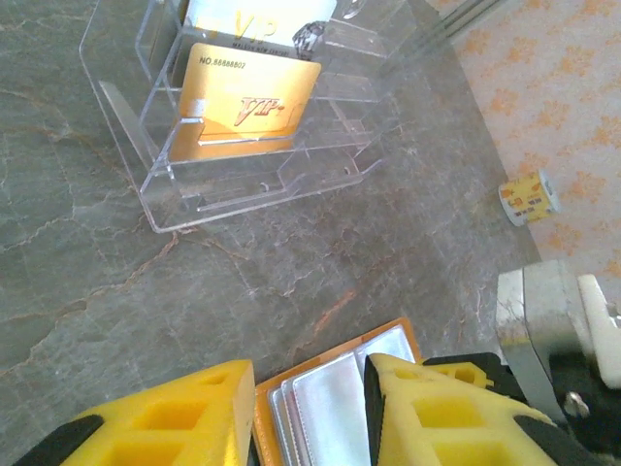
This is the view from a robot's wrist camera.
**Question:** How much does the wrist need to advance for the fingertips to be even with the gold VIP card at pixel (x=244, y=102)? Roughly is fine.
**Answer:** The remaining forward travel before the fingers are even with the gold VIP card at pixel (x=244, y=102) is 12 centimetres.

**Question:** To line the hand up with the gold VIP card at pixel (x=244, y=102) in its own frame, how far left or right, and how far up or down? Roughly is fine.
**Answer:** To center the gold VIP card at pixel (x=244, y=102) on the tool axis, the gripper moves 3 centimetres to the left and 5 centimetres up.

